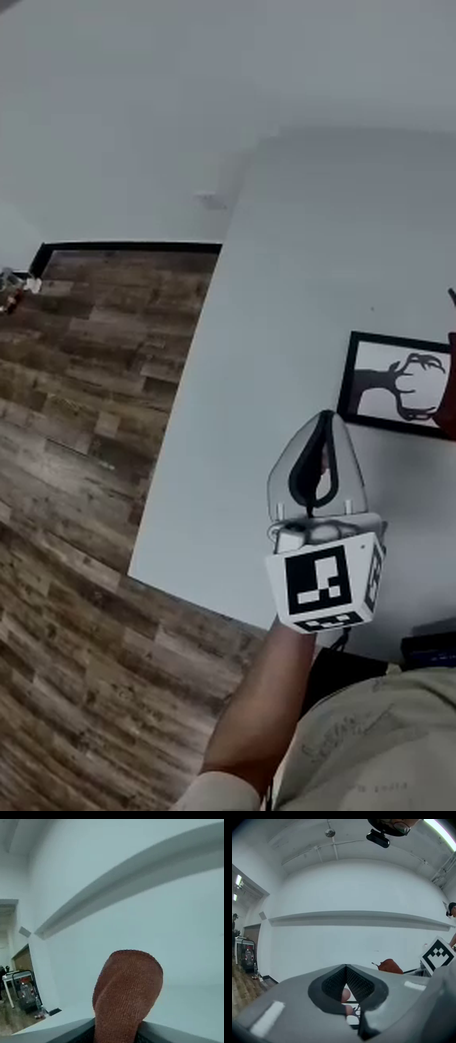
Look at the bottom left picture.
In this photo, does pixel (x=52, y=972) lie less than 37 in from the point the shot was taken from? no
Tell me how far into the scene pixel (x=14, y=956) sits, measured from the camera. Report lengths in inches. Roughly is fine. about 143 in
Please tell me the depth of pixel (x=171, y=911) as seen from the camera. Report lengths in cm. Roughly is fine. about 62 cm
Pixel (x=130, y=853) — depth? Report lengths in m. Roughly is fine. about 0.61 m
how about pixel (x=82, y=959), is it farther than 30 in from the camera yes
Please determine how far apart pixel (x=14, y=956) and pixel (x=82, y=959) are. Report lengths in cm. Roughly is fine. about 407 cm
